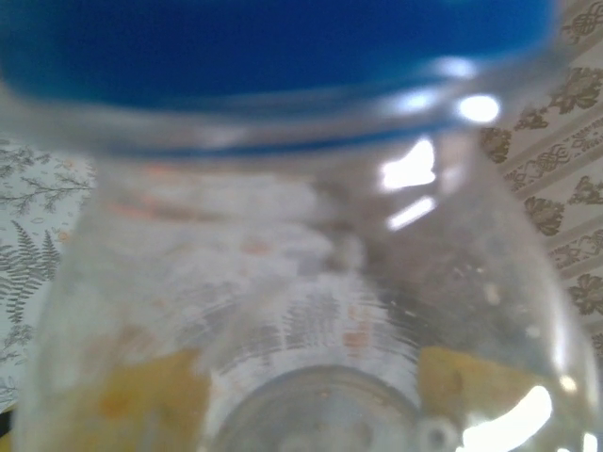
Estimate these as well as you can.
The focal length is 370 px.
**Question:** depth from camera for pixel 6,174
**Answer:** 36.1 centimeters, roughly.

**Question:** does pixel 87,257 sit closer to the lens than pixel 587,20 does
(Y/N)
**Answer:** Y

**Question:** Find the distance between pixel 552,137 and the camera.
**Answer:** Close to 54.8 centimeters.

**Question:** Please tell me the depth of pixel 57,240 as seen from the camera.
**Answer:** Roughly 36.2 centimeters from the viewpoint.

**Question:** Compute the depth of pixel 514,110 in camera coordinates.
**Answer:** That's 57.5 centimeters.

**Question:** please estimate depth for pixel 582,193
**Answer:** That's 53.3 centimeters.

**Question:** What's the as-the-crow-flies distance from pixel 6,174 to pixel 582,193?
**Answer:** About 72.6 centimeters, straight-line.

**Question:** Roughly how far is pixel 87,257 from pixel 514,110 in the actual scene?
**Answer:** Roughly 62.7 centimeters in a straight line.

